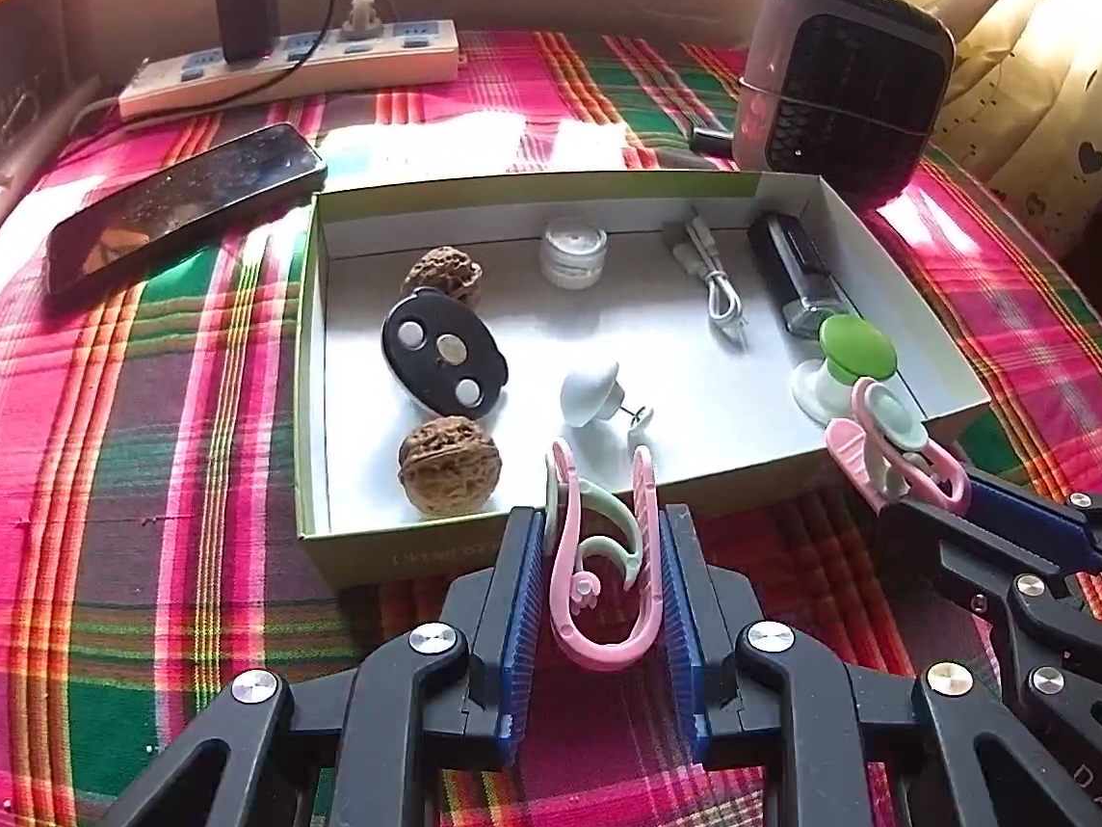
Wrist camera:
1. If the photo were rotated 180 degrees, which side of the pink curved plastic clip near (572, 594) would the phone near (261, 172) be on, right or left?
right
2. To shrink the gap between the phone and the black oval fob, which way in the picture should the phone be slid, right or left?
right
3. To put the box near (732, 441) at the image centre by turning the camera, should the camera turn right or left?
right
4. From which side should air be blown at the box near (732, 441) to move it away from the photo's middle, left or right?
left
